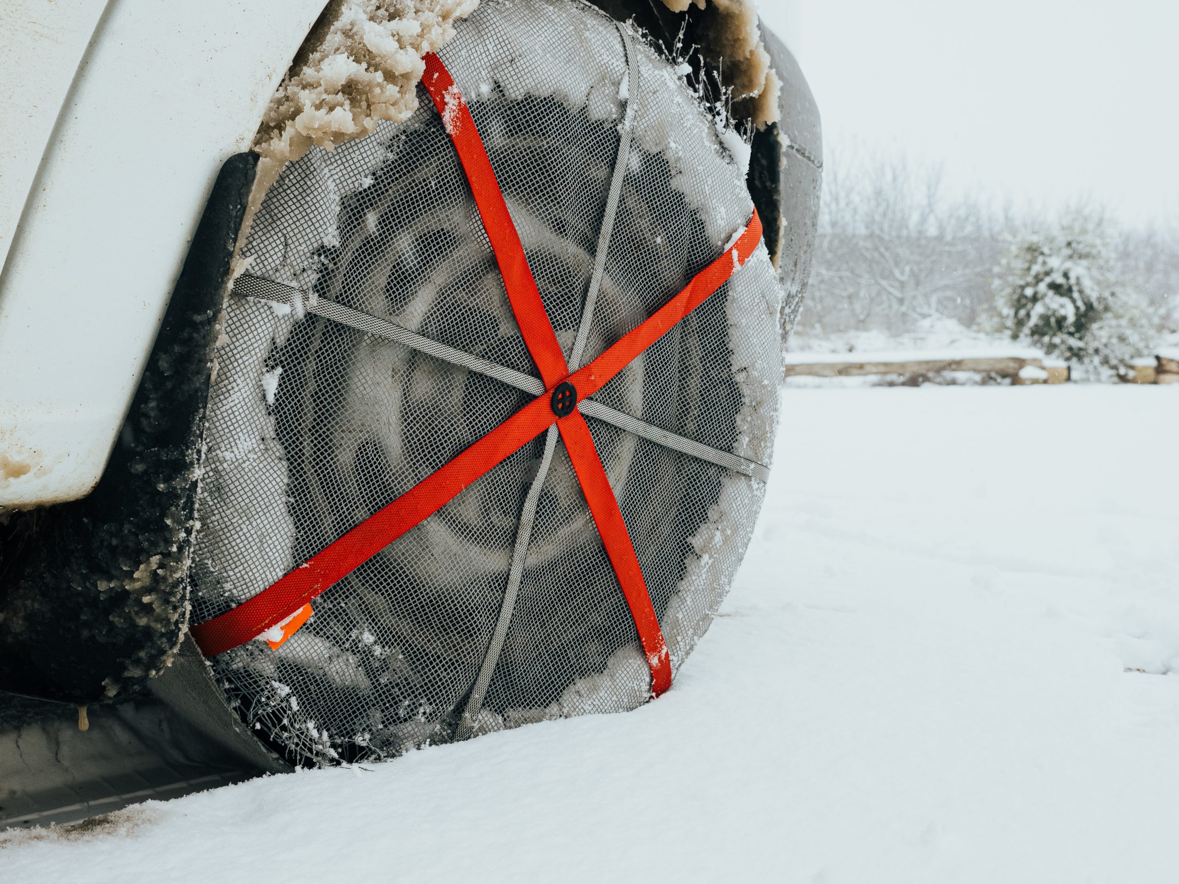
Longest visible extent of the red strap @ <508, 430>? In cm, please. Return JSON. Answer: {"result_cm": 61.1}
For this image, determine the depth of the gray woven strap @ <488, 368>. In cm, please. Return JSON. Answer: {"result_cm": 118.6}
